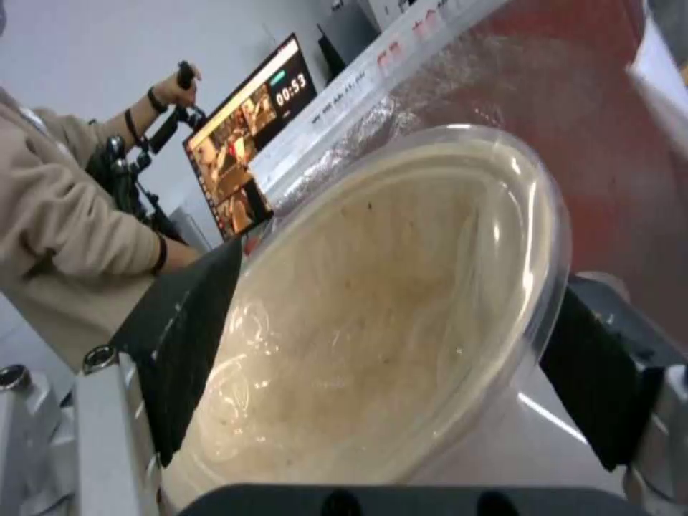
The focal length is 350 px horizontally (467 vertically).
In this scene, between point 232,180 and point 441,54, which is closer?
point 441,54

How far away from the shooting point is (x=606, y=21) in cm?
21.3

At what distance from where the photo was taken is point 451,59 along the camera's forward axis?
0.28 meters

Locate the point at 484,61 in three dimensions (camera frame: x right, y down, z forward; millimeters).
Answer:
(108, -114, 266)

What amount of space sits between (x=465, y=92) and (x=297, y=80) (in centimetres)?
95.1

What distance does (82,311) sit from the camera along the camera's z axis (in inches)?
30.74

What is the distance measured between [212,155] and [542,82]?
1.28 m

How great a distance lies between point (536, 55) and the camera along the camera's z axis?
0.25 meters

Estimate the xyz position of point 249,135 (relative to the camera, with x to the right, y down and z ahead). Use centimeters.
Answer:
(-33.7, -33.3, 125.2)

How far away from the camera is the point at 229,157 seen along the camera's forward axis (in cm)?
131.1

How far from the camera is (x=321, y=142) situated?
0.31 metres

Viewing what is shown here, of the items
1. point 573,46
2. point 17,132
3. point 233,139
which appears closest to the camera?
point 573,46

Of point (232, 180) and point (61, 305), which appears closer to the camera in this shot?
point (61, 305)

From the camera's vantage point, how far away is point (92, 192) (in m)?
0.74

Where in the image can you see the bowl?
(344, 287)

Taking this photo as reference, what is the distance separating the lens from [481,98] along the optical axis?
269mm

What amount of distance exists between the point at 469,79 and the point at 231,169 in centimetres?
118.4

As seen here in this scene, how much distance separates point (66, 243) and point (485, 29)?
803 mm
